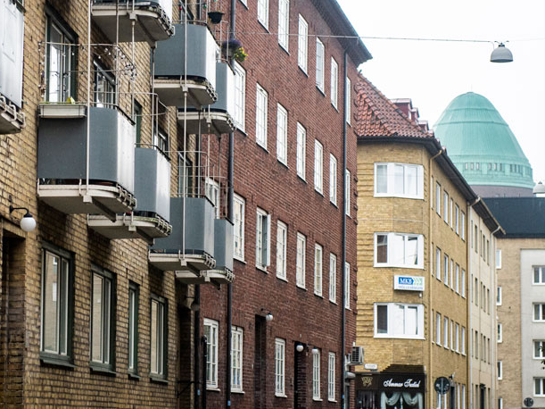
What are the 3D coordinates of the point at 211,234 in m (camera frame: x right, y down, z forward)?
(-1.11, 0.55, 26.06)

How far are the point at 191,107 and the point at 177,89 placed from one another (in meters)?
2.78

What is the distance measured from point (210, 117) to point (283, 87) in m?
10.4

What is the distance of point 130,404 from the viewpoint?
2333cm

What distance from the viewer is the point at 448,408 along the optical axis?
66.2 metres

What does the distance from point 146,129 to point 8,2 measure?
11079 millimetres

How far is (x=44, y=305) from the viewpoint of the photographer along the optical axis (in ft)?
61.0

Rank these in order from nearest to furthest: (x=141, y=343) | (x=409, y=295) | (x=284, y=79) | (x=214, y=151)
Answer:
1. (x=141, y=343)
2. (x=214, y=151)
3. (x=284, y=79)
4. (x=409, y=295)

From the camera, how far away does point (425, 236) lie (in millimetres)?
60112

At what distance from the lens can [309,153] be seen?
4116cm

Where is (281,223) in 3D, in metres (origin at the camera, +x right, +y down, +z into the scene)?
(0.23, 0.50, 37.29)

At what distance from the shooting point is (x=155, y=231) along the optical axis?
2147 centimetres

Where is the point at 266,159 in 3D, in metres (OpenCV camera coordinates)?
(-0.16, -1.11, 35.34)

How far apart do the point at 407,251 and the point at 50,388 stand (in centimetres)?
4211

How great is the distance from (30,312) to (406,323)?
4291 centimetres

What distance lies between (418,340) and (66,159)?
140 feet

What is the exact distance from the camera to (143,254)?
80.5 ft

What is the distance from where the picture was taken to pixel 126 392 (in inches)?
907

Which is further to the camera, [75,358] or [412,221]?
[412,221]

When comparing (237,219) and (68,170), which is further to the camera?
(237,219)

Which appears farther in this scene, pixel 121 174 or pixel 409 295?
pixel 409 295

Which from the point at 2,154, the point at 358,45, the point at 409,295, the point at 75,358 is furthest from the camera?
the point at 409,295

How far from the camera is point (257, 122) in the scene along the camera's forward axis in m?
34.5
